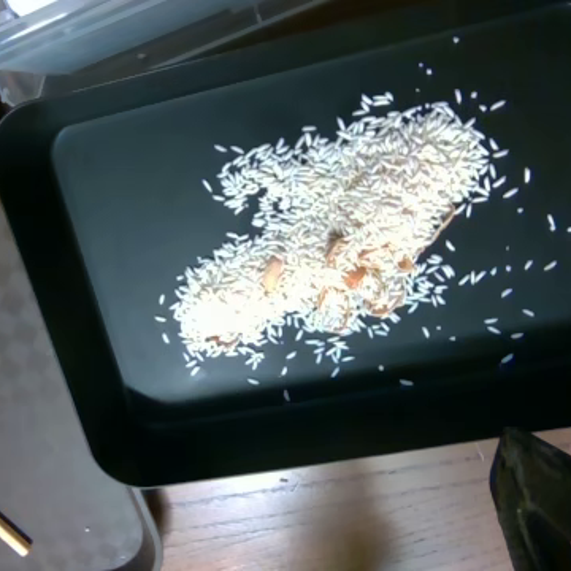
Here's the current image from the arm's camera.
The gripper's remaining advance to be level with the rice seen at column 346, row 222 is 0.161 metres.
Distance from the fingertips to the black tray seen at column 30, row 238: 0.172 metres.
The side offset from the fingertips to the rice seen at column 346, row 222 works out to 0.053 metres right.
